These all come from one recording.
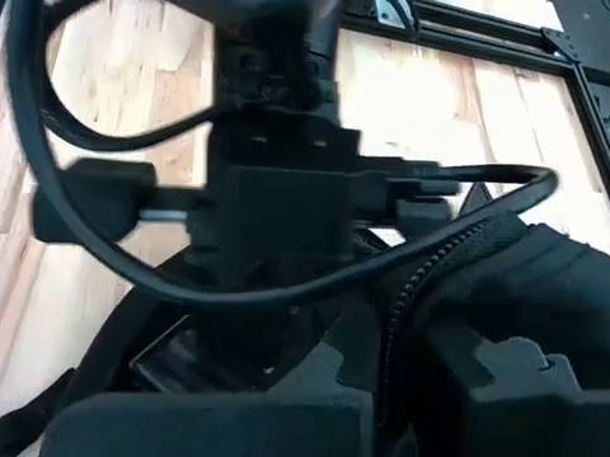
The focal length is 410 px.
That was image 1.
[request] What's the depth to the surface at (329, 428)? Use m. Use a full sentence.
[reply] The surface at (329, 428) has a depth from the camera of 0.035 m.
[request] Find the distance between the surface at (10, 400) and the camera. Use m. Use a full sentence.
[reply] The surface at (10, 400) is at a depth of 0.300 m.
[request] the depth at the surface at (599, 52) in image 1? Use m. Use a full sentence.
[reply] The distance from the camera to the surface at (599, 52) in image 1 is 2.443 m.
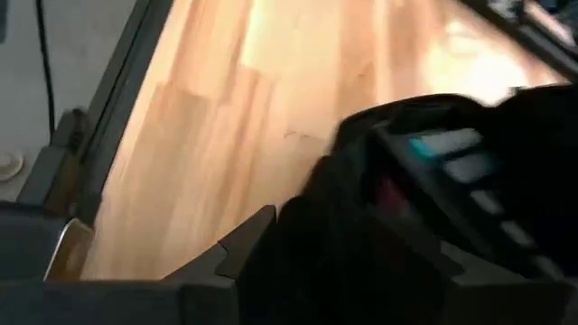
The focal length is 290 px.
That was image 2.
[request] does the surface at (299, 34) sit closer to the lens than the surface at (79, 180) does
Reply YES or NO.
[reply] NO
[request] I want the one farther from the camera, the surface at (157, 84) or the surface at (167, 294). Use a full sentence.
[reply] Out of the surface at (157, 84) and the surface at (167, 294), the one further from the camera is the surface at (157, 84).
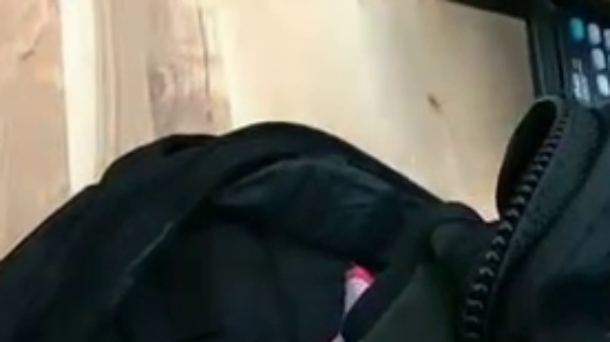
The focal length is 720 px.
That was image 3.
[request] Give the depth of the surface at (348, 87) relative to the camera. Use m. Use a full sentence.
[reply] Seen from the camera, the surface at (348, 87) lies at a depth of 0.447 m.
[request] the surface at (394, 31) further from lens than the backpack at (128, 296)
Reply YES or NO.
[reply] YES
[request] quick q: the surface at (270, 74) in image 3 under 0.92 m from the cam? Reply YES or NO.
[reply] YES
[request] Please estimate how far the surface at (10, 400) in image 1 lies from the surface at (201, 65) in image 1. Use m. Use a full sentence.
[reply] The Euclidean distance from the surface at (10, 400) in image 1 to the surface at (201, 65) in image 1 measures 0.341 m.
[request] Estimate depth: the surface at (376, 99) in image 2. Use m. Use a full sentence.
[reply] The image puts the surface at (376, 99) in image 2 at a depth of 0.270 m.
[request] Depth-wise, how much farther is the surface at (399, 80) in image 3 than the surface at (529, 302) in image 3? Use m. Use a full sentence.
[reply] Along the optical axis, the surface at (399, 80) in image 3 is offset behind the surface at (529, 302) in image 3 by 0.371 m.
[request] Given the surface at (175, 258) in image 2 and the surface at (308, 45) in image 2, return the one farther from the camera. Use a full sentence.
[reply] Measured from the camera, the farther of the surface at (175, 258) in image 2 and the surface at (308, 45) in image 2 is the surface at (308, 45) in image 2.
